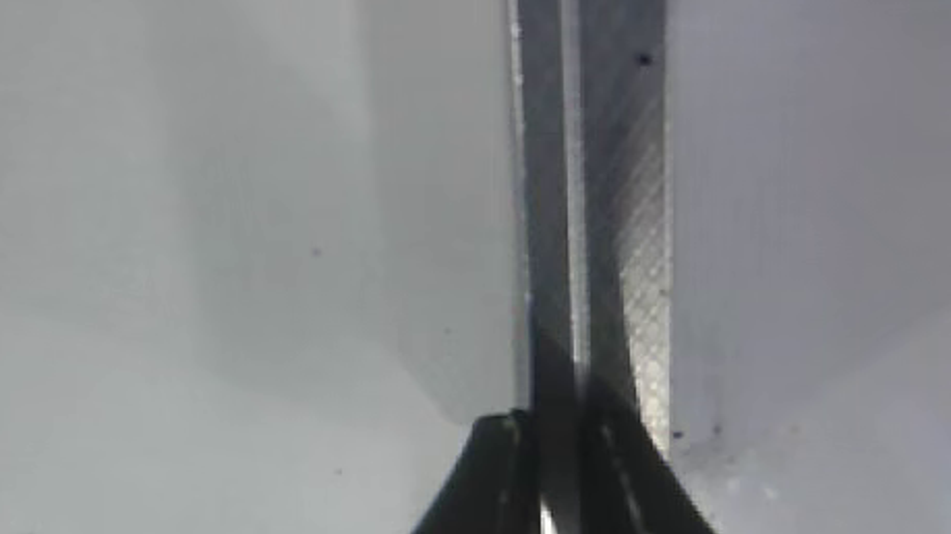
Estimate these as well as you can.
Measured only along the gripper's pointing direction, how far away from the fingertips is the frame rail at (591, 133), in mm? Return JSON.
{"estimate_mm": 12}
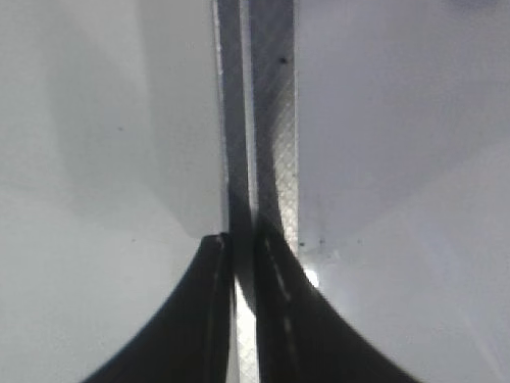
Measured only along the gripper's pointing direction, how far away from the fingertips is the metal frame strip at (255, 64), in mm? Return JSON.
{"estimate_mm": 13}
